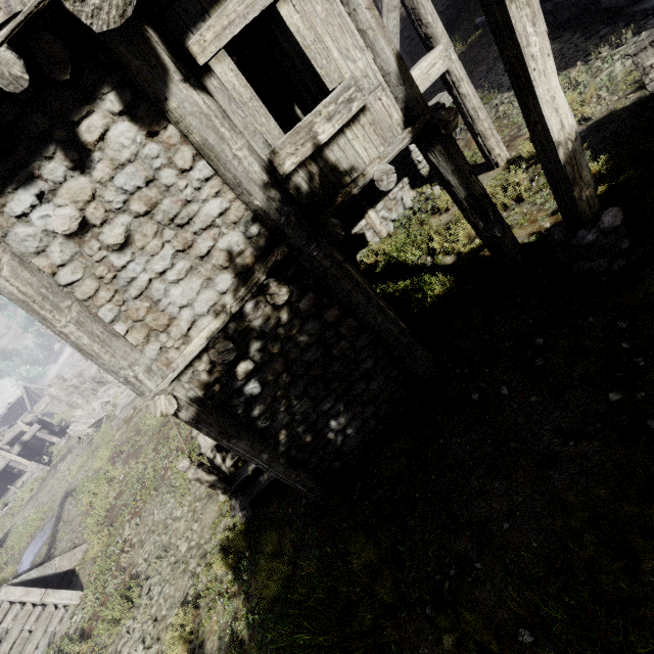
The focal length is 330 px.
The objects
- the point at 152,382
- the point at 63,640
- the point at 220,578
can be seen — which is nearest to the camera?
the point at 152,382

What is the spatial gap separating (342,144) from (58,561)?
49.4 ft

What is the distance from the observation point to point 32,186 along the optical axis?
3299 millimetres

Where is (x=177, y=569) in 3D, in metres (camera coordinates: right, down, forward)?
(-3.50, 5.67, 7.64)

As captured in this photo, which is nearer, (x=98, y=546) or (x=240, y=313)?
(x=240, y=313)

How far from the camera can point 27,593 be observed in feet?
31.2

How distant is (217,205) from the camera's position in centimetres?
379

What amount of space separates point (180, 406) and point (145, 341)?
3.04 ft

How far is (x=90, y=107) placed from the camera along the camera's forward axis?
3221mm

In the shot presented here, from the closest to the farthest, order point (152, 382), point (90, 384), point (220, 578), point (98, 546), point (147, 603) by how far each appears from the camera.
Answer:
point (152, 382), point (220, 578), point (147, 603), point (98, 546), point (90, 384)

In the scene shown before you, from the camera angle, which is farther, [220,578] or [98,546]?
[98,546]

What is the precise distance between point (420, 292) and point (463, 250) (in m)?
1.26

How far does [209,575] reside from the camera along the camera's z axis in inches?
269

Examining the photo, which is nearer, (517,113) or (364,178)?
(364,178)

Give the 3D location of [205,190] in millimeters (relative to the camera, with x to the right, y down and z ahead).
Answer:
(-1373, -1547, 3709)

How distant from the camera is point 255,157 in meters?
3.69

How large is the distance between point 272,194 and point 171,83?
4.47 ft

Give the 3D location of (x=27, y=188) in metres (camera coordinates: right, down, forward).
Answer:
(-3.02, -1.39, 3.29)

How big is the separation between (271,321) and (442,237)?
4.91 m

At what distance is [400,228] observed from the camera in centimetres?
910

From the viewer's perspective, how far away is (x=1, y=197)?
326 cm

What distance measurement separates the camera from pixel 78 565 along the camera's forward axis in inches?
432

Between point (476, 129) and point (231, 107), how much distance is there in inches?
226
